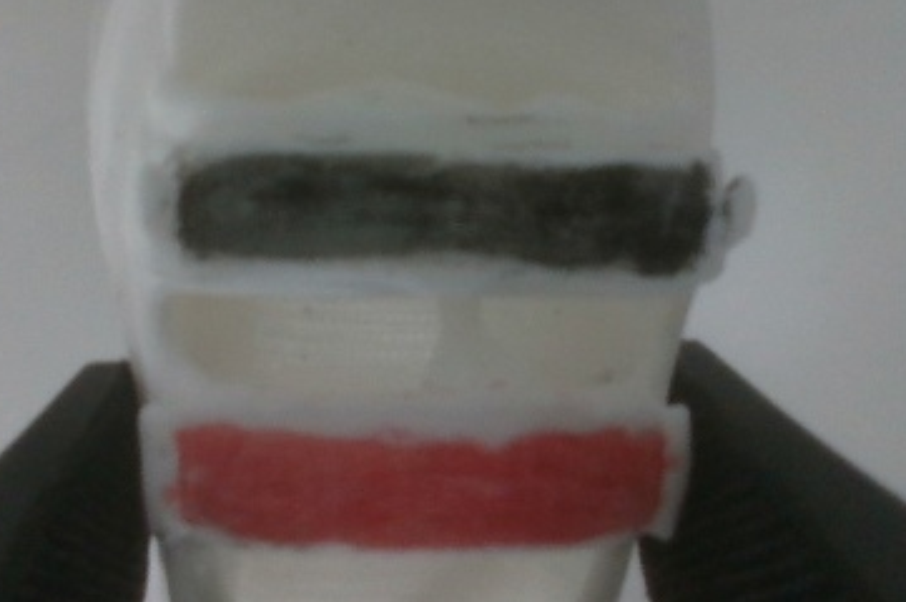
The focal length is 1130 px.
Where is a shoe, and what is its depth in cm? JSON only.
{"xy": [415, 86], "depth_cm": 8.8}
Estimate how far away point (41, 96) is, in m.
0.16
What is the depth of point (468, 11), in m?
0.09
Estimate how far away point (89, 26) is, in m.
0.15
